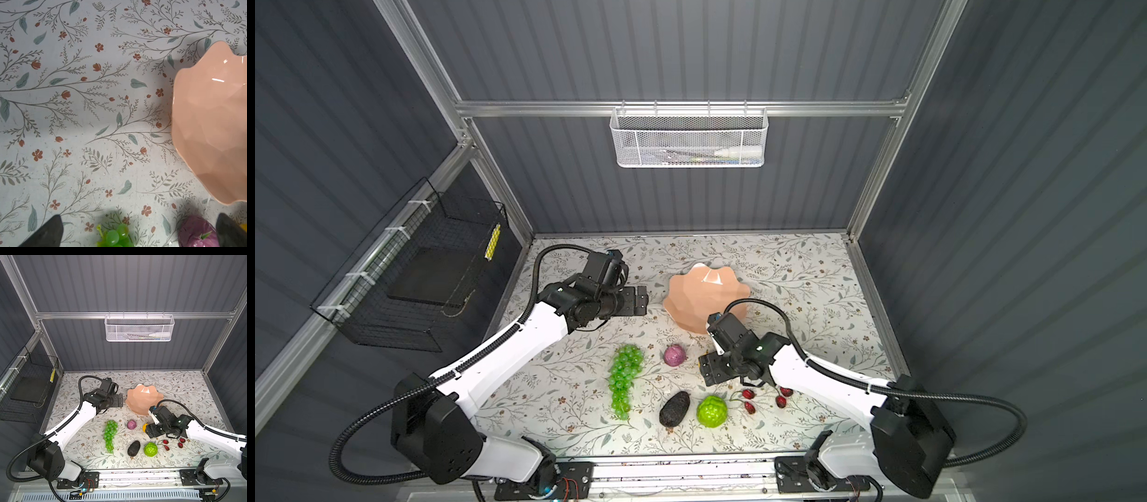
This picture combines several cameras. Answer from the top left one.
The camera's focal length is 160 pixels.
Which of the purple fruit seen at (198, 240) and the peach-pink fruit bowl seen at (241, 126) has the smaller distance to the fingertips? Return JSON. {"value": "purple fruit"}
